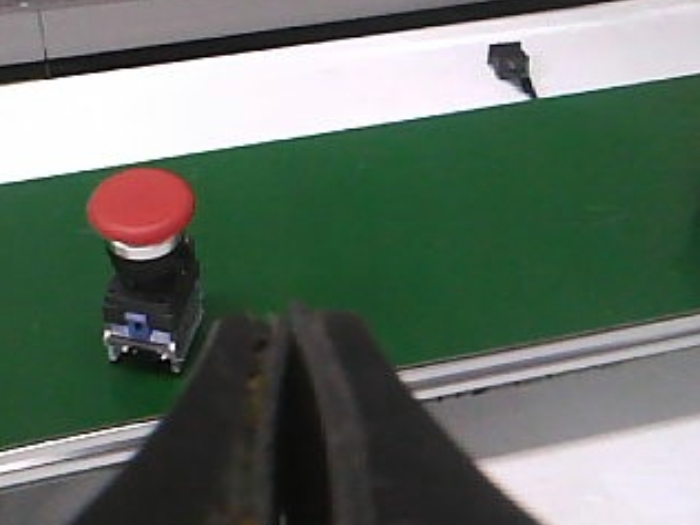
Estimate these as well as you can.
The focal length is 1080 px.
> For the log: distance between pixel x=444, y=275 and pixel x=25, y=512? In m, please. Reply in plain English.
Straight line: 0.201 m.
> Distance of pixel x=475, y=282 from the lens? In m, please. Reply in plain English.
I'd say 0.465 m.
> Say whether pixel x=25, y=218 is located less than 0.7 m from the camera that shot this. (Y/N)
Y.
